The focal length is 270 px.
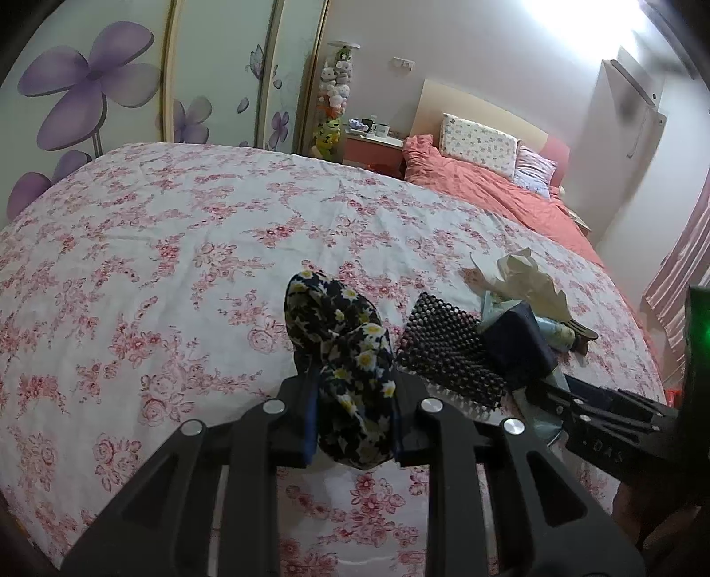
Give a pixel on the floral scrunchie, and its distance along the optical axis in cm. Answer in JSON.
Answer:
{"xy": [344, 355], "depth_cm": 9.4}

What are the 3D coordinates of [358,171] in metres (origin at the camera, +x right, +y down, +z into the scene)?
(0.007, -0.188, 0.401)

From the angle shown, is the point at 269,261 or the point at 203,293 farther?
the point at 269,261

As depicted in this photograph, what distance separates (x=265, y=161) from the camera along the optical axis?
0.368m

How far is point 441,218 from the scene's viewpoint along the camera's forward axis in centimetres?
34.1

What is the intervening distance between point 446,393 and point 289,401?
11.6cm

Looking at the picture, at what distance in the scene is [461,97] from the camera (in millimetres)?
1597

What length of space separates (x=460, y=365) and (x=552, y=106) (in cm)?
266.2

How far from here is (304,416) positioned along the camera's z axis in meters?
0.071

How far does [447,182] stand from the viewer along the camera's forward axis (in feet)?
4.098

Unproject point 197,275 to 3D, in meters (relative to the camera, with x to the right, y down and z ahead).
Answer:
(-0.120, -0.011, 0.185)

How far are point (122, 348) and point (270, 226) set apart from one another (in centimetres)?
17.1

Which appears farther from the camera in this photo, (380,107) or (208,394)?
(380,107)

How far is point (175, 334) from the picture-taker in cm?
14.7

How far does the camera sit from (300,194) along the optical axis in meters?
0.305

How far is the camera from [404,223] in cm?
30.5

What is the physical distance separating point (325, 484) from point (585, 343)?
28.2 cm

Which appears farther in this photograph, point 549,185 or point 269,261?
point 549,185
